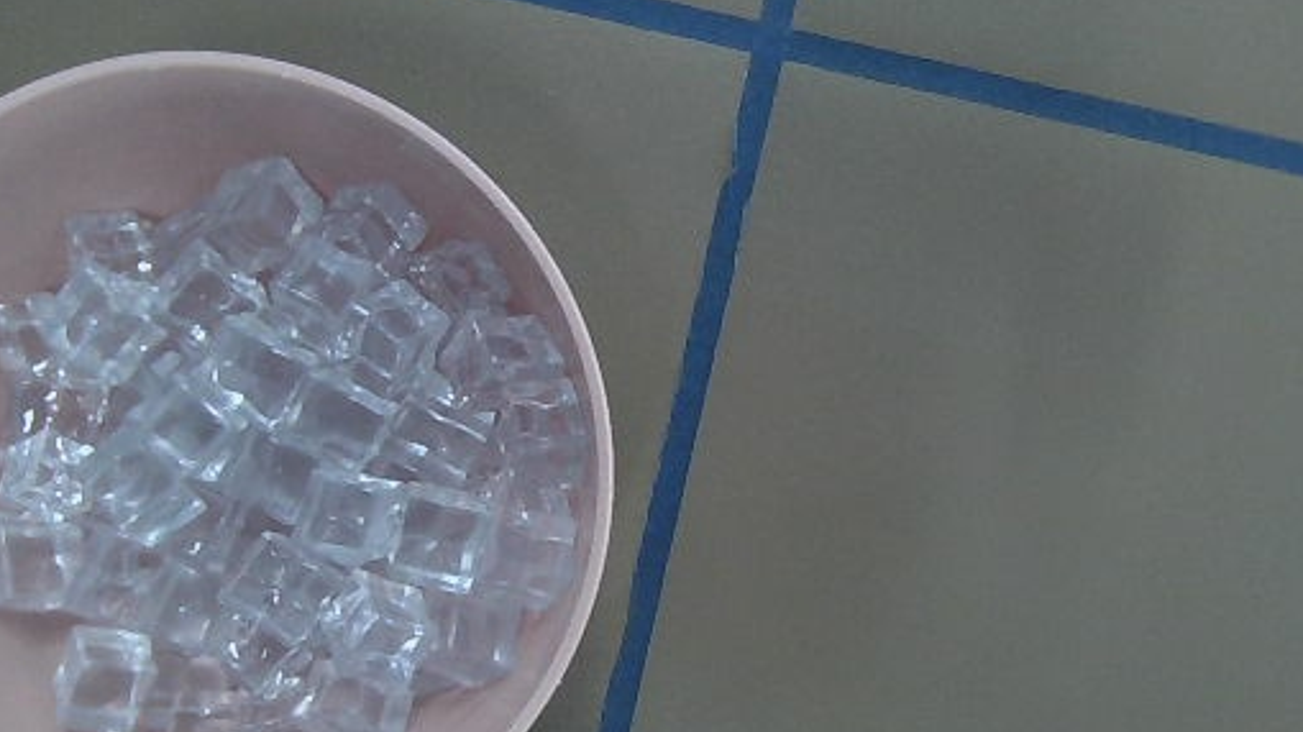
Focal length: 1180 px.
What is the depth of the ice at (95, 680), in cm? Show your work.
Real size: about 2.5 cm
Edges: (58, 675), (149, 689)
Apparent size = sqrt((149 - 58)^2 + (689 - 675)^2) = 92 px
Distance from the camera = focal length * real size / apparent size = 1180 * 2.5 / 92 = 32.1 cm
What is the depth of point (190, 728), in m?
0.34
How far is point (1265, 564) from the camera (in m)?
0.38
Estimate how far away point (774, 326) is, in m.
0.38
